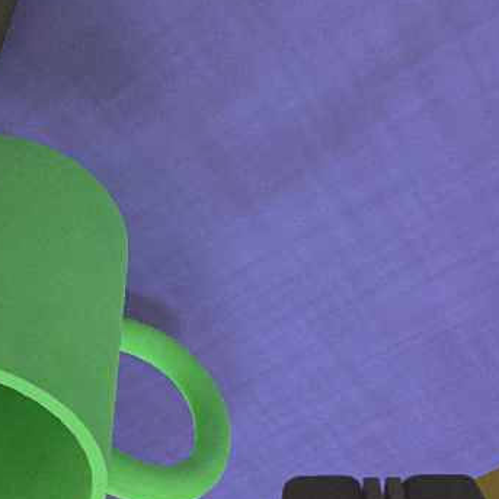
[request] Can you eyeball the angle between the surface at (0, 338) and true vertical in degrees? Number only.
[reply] 0
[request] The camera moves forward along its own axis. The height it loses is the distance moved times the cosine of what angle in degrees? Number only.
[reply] 34
